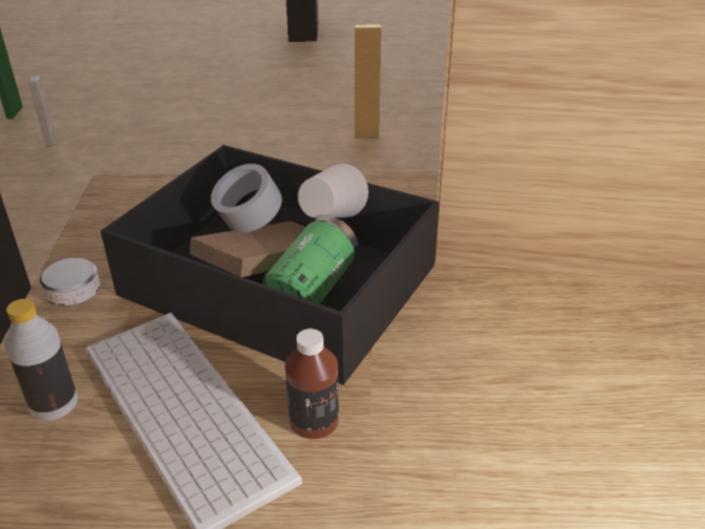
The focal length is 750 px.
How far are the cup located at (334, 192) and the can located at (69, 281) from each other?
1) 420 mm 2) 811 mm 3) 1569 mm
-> 1)
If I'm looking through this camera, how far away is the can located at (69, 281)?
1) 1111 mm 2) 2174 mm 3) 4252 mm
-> 1)
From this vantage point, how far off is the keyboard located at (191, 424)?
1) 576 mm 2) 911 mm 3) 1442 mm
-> 2)
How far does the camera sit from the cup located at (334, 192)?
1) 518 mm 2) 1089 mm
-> 2)
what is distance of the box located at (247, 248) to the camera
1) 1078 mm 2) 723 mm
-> 1)
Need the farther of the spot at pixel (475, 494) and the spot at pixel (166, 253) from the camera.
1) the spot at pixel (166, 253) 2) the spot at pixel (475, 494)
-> 1)
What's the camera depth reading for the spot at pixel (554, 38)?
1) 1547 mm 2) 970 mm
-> 2)
